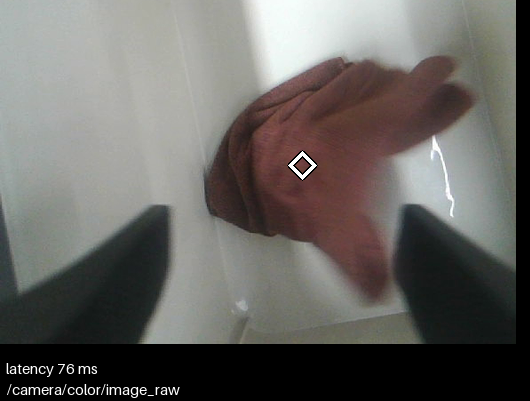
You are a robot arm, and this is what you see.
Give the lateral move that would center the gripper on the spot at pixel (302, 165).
0.7 inches to the right
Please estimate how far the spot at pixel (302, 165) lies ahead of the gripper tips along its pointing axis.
7.3 inches
